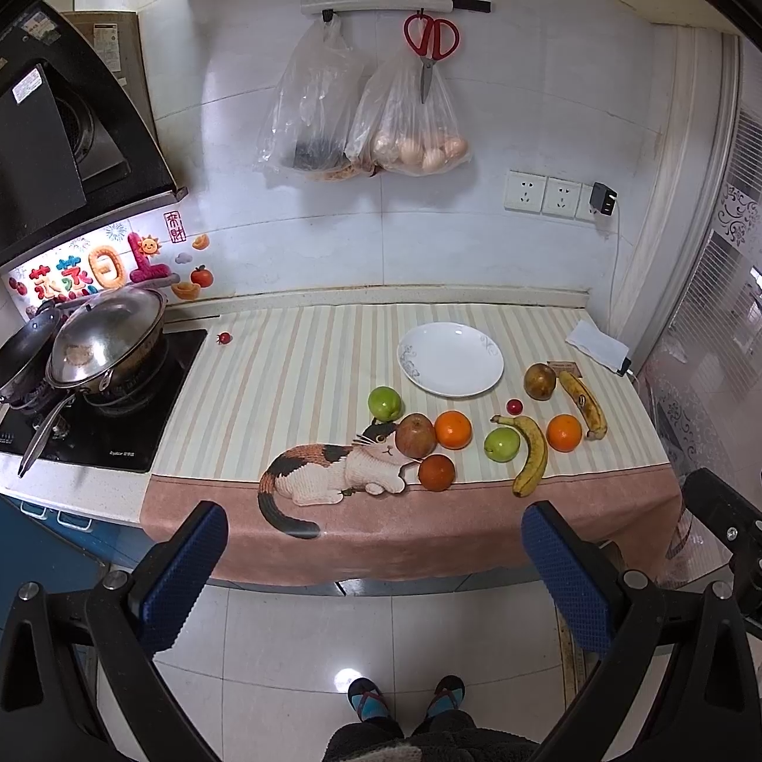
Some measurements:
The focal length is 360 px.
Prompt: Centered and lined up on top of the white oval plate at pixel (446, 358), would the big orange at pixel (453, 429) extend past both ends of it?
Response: no

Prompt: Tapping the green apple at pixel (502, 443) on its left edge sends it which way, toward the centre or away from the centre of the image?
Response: away from the centre

